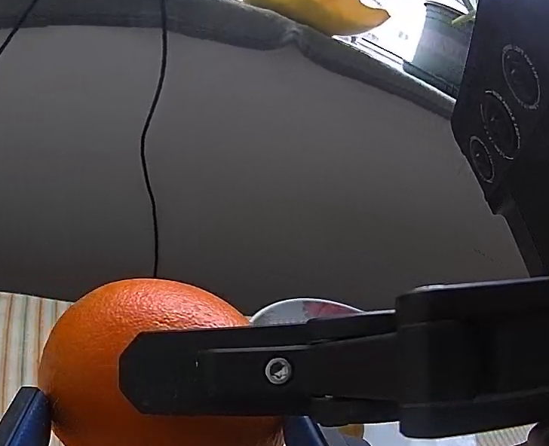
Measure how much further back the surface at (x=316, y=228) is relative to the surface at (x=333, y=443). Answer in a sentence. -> Seen from the camera, the surface at (x=316, y=228) lies further off than the surface at (x=333, y=443) by about 449 millimeters.
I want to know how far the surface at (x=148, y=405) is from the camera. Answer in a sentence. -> The distance between the lens and the surface at (x=148, y=405) is 88 millimeters.
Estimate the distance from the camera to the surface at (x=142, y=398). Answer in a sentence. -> In camera coordinates, the surface at (x=142, y=398) has a depth of 89 millimeters.
